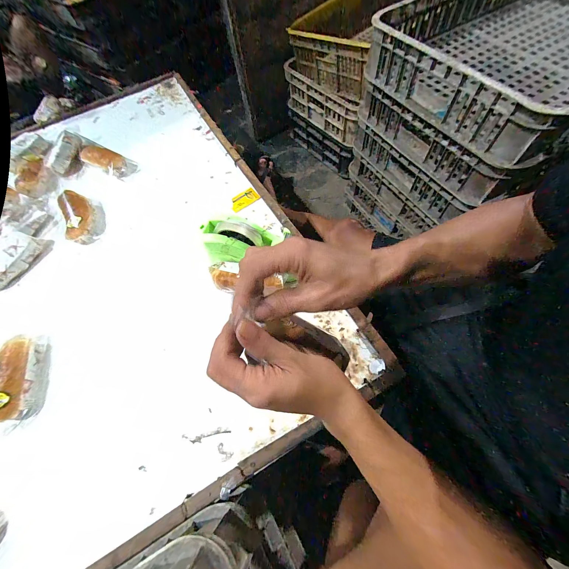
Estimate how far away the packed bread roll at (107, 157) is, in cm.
68.5
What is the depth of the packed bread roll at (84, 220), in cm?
59.6
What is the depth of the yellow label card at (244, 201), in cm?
60.6
